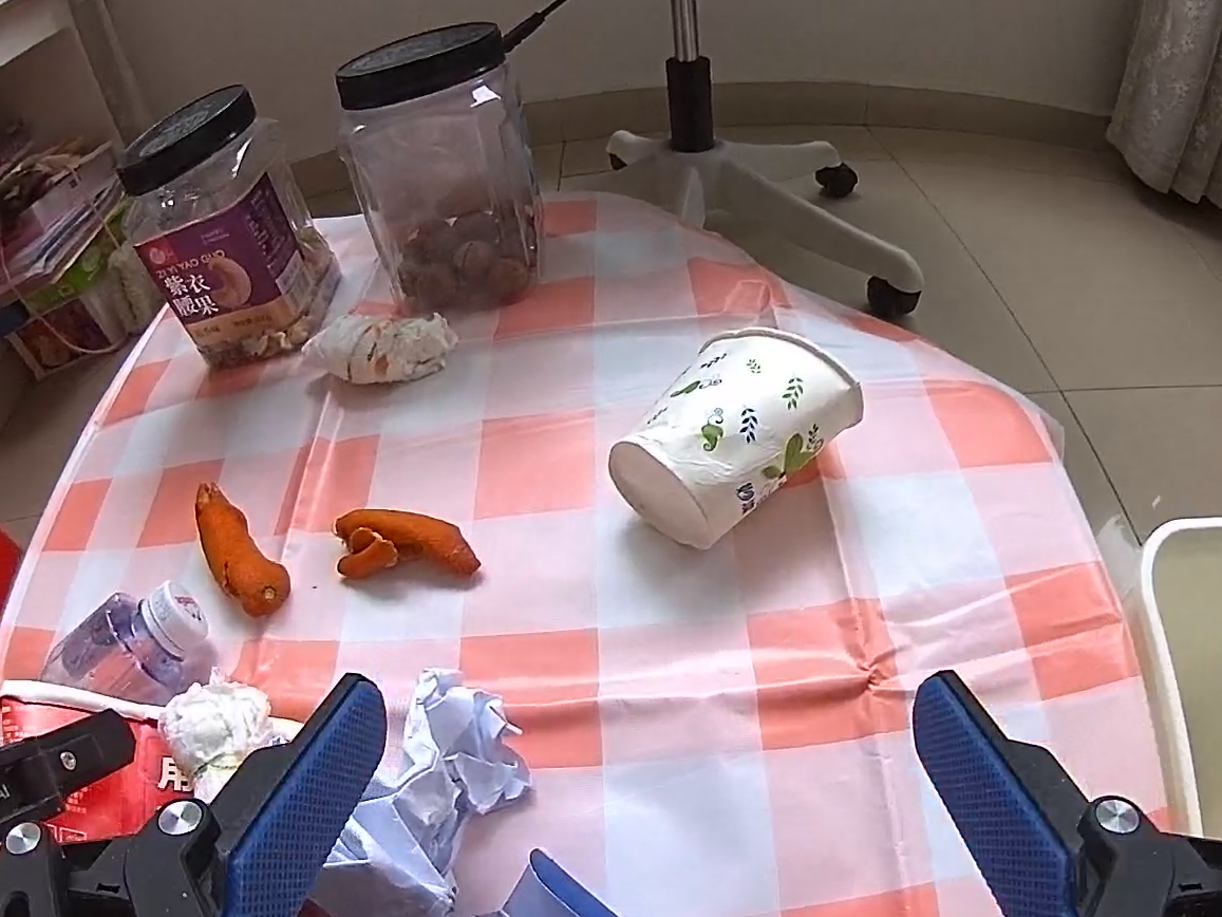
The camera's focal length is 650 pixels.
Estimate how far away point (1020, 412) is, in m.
0.30
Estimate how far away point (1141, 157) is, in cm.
88.0
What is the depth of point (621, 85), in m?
1.04
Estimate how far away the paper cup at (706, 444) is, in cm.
25.6
